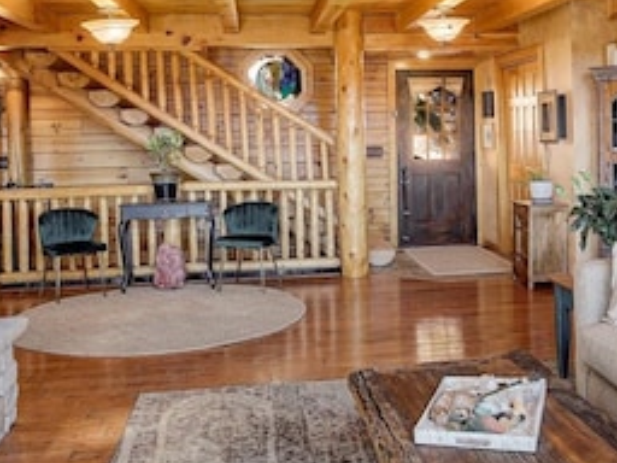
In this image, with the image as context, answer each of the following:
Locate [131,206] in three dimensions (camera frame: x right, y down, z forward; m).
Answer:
(-1.45, -0.24, 6.95)

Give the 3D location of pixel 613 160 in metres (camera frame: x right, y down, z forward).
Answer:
(2.35, -0.55, 5.99)

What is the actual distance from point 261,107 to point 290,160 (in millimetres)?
683

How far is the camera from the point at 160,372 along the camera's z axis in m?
4.71

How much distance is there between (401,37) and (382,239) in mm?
2309

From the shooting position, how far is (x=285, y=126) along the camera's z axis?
28.9 ft

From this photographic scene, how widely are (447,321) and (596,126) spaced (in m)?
2.04

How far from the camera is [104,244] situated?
6.91 metres

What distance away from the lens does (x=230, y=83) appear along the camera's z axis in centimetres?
809

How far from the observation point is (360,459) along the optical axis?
10.9 feet

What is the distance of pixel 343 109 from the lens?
7231 millimetres

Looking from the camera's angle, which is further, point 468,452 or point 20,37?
point 20,37

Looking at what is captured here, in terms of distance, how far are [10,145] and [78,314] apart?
2.89 meters

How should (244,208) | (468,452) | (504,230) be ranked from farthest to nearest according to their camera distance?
1. (504,230)
2. (244,208)
3. (468,452)

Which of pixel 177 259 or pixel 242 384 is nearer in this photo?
pixel 242 384

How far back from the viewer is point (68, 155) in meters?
8.79

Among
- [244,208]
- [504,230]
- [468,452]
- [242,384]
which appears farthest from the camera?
[504,230]

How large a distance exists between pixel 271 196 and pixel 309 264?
725 millimetres

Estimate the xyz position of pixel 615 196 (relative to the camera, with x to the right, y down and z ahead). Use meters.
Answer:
(1.53, -0.17, 3.89)

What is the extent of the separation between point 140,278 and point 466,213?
12.5 feet

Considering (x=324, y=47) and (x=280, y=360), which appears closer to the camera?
(x=280, y=360)

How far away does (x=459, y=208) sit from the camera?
9.23 meters

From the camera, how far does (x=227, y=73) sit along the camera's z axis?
8252 millimetres
